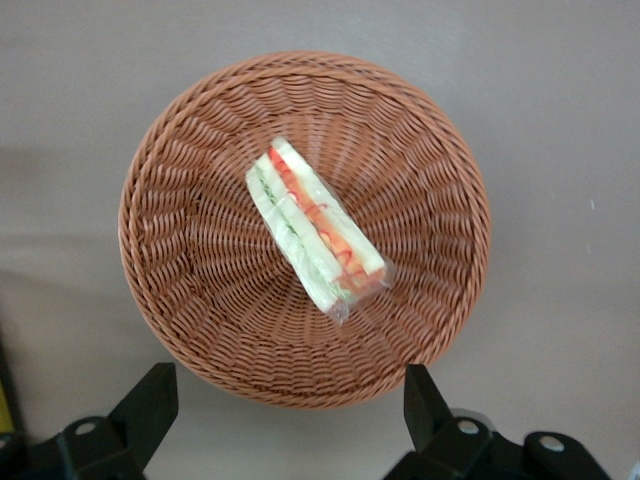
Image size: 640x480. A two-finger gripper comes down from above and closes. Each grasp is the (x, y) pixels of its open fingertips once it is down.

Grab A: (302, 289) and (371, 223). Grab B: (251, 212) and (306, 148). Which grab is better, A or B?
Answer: A

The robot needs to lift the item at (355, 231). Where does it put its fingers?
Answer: [[291, 287], [382, 225]]

